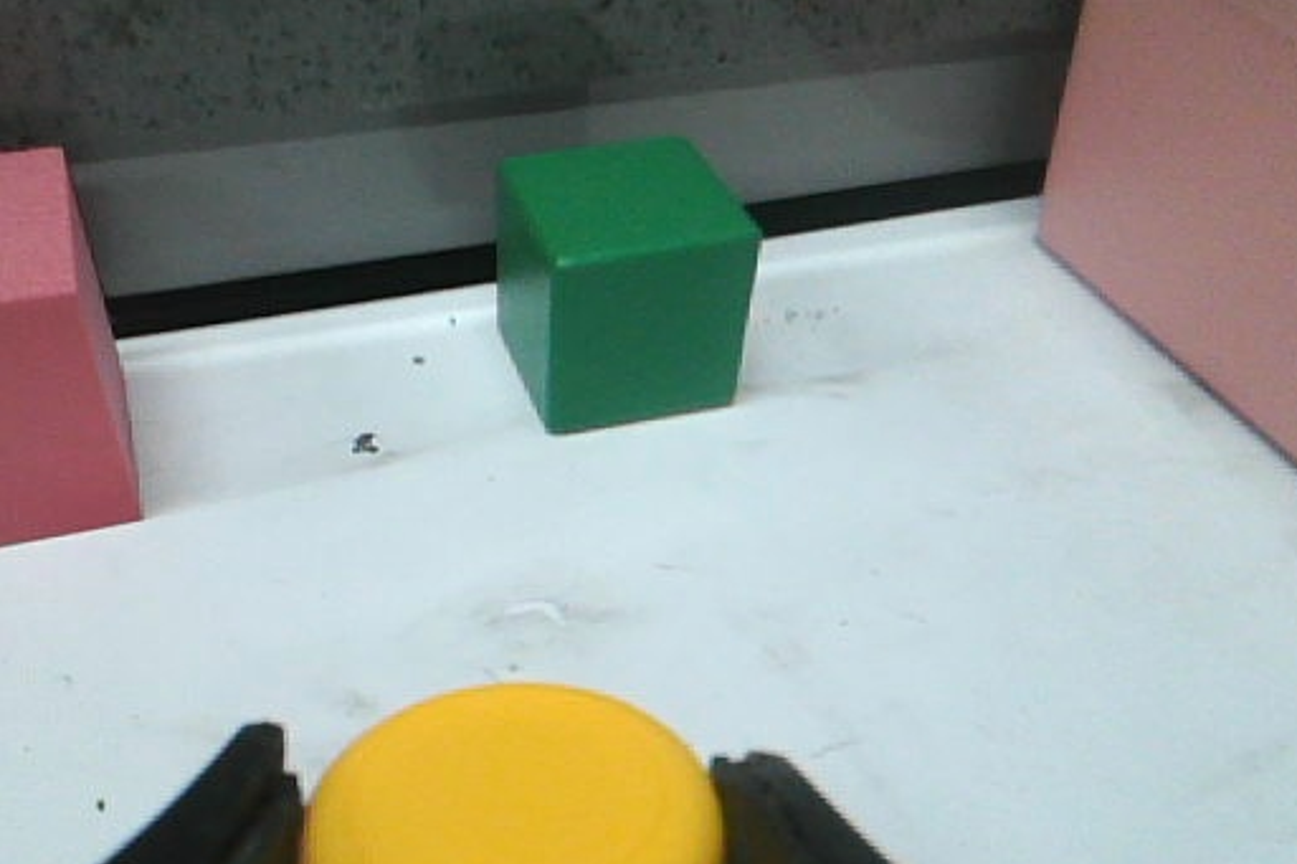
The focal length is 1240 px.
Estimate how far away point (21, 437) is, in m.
0.253
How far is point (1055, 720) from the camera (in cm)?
24.0
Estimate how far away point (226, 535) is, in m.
0.274
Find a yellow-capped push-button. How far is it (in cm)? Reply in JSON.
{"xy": [515, 842], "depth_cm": 10.5}
